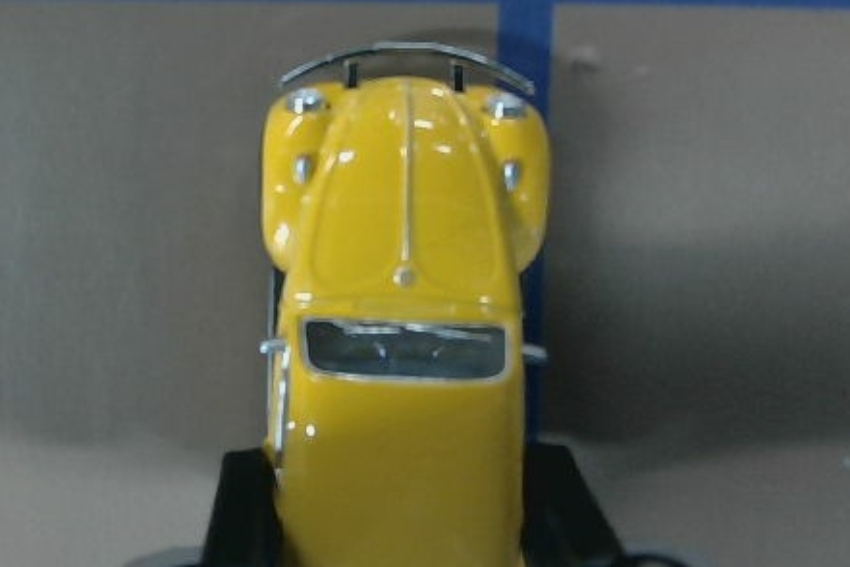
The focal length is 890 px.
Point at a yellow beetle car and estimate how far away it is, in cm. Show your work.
Pixel: (405, 182)
Edge pixels: (265, 344), (523, 344)
Apparent size = 523 - 265 = 258 px
Actual size ≈ 4.0 cm
Distance from the camera = focal length * actual size / apparent size = 890 * 4.0 / 258 = 13.8 cm
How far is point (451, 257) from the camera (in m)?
0.13
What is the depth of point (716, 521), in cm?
17.4
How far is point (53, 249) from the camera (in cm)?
16.9
